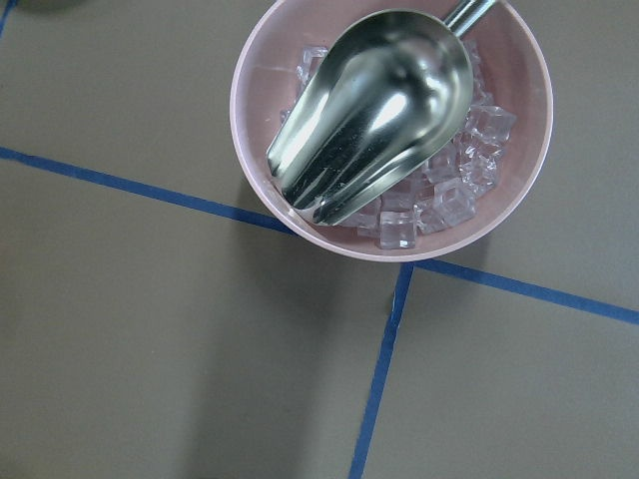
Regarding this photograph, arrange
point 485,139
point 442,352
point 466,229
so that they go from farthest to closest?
point 442,352
point 485,139
point 466,229

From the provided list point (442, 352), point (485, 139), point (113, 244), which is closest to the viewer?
point (485, 139)

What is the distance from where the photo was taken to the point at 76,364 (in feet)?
1.22

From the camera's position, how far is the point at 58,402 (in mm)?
367

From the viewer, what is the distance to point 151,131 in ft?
1.29

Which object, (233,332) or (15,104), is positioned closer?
(233,332)

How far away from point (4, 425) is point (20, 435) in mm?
16

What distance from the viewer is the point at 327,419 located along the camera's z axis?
0.36 metres

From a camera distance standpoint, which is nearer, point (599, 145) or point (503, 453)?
point (503, 453)

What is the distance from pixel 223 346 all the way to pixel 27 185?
8.60 inches

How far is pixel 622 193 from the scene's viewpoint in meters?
0.37

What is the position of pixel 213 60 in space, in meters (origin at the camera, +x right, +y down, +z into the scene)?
(-0.093, -0.154, 0.399)

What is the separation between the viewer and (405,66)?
0.30 metres

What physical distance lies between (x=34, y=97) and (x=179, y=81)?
0.13 metres

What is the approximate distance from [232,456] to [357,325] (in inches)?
5.50

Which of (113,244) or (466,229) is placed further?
(113,244)

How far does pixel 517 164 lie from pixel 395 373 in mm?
178

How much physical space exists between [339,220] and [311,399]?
14.7 centimetres

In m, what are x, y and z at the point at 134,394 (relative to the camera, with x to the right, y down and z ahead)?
(-0.148, 0.124, 0.365)

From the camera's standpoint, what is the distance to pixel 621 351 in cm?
35.2

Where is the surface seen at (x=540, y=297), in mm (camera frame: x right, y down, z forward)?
(171, 47, 359)

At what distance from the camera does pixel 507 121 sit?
0.32m

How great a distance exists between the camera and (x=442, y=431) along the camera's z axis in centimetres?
35.1
